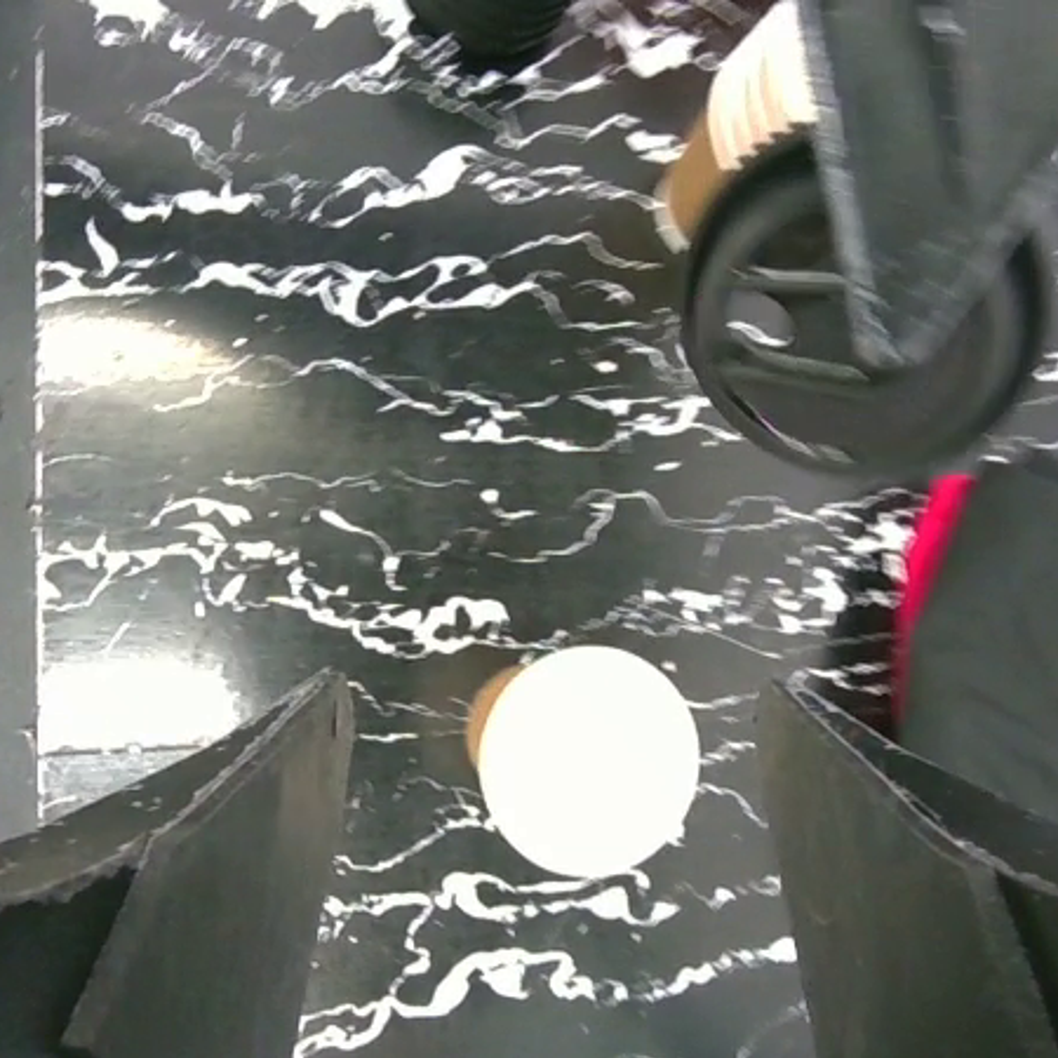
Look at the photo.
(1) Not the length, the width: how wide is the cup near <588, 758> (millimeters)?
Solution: It measures about 90mm.
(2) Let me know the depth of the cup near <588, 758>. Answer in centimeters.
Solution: Approximately 36.0cm.
